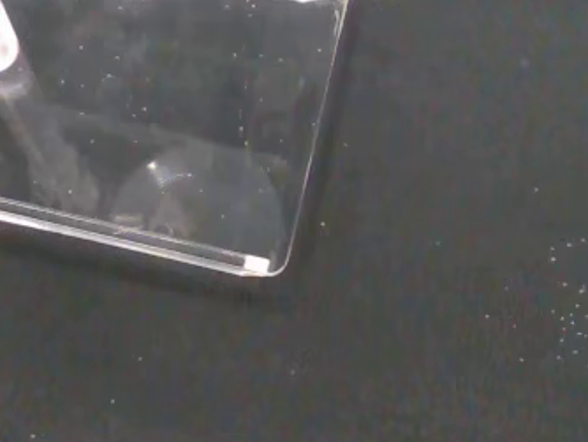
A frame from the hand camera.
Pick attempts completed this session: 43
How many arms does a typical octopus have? A typical octopus has eight arms.
What's the depth to the point seen at 198,78? The point seen at 198,78 sits about 32.1 cm away.
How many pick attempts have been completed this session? 43 pick attempts have been completed this session.
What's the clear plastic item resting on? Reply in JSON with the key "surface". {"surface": "dark, matte surface"}
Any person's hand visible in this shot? No, none visible.
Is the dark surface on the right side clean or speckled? Speckled with small light bits.
